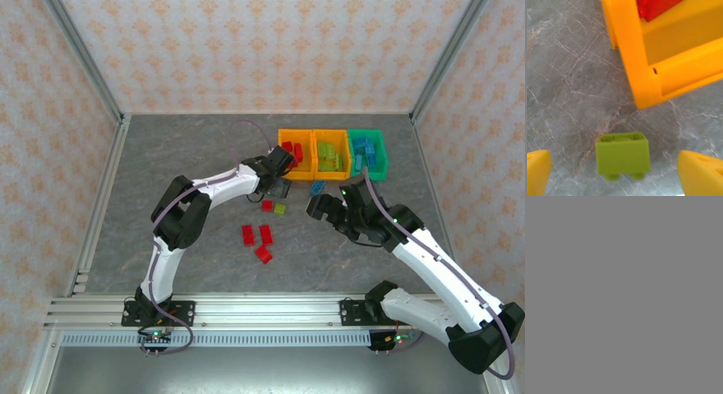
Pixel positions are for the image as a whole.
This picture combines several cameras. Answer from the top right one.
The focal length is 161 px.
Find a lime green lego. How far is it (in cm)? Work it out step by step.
Pixel: (622, 154)
Endpoints: (596, 158), (649, 155)
Size in the image = √((649 − 596)² + (158 − 155)²) = 53 px
Real size ≈ 3.1 cm
Distance from the camera = focal length × real size / size in the image = 161 × 3.1 / 53 = 9.4 cm
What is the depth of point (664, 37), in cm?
12.6
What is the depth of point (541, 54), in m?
0.135
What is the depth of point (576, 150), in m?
0.128
